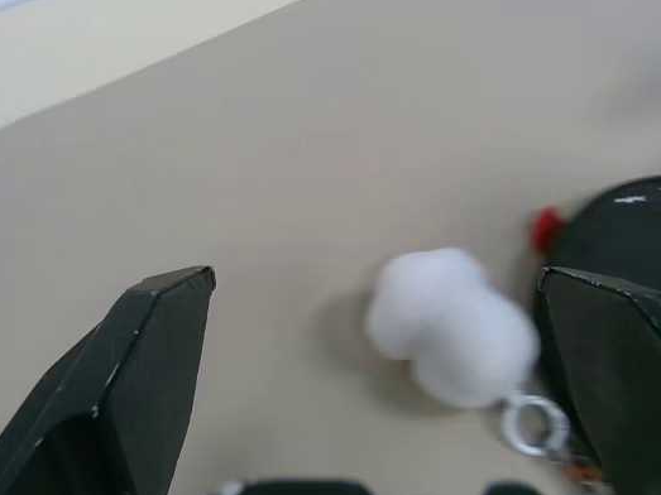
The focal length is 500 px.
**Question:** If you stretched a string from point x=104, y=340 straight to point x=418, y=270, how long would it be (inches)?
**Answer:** About 6.0 inches.

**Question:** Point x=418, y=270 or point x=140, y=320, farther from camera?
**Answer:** Point x=418, y=270.

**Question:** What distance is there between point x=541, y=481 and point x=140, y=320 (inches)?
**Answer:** About 6.4 inches.

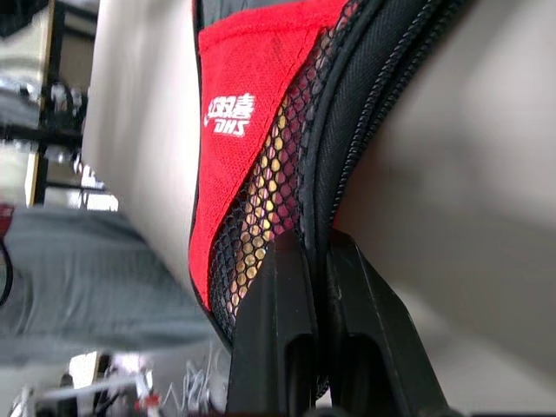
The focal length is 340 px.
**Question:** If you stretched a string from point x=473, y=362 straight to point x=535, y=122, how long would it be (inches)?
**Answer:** About 2.3 inches.

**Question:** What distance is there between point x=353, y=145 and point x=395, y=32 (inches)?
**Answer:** About 1.0 inches.

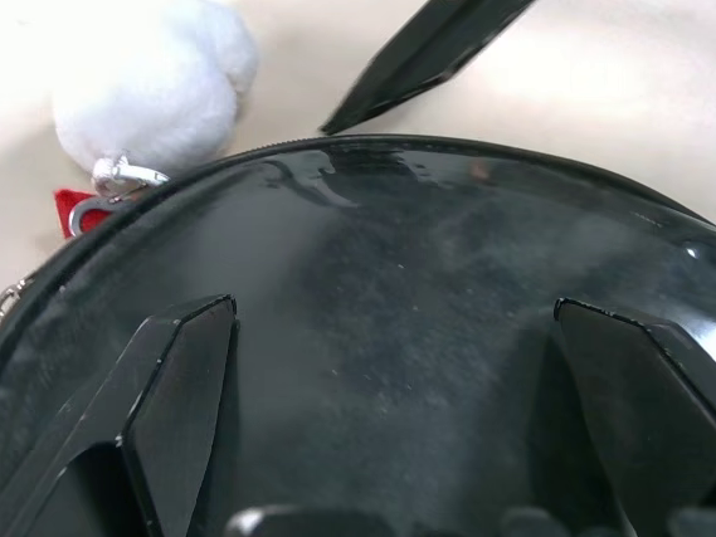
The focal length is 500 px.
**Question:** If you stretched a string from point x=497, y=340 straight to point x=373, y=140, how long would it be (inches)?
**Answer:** About 2.7 inches.

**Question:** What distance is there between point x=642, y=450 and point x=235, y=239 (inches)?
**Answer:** About 3.6 inches.

